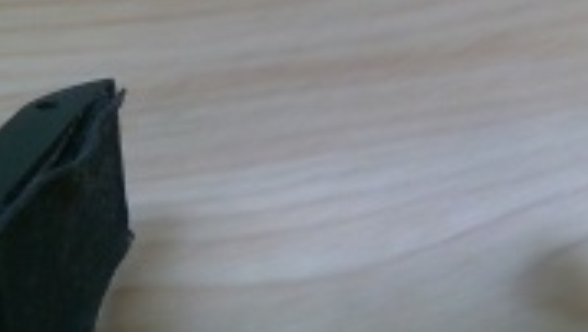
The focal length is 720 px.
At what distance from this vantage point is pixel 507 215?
0.443 ft

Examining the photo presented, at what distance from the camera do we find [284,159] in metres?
0.137

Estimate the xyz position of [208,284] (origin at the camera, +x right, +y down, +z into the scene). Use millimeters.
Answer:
(-15, 20, 126)

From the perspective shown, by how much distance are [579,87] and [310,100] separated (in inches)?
2.23

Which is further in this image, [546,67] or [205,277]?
[546,67]

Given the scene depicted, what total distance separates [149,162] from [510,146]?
0.071m

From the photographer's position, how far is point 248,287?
0.126m

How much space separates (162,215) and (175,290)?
14mm

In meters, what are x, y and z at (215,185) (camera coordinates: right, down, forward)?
(-0.014, 0.003, 0.134)

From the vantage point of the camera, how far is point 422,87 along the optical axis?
5.64 inches

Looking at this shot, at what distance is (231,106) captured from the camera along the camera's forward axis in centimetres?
14.1

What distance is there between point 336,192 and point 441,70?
0.111 feet

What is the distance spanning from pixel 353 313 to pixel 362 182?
25 millimetres

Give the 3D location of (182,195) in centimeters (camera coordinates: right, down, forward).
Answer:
(-2.0, 0.5, 13.3)

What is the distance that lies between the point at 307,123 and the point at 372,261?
30mm

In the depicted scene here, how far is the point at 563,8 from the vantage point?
0.149m

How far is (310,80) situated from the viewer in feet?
0.467

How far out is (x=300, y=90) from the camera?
142mm

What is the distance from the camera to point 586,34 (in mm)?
148
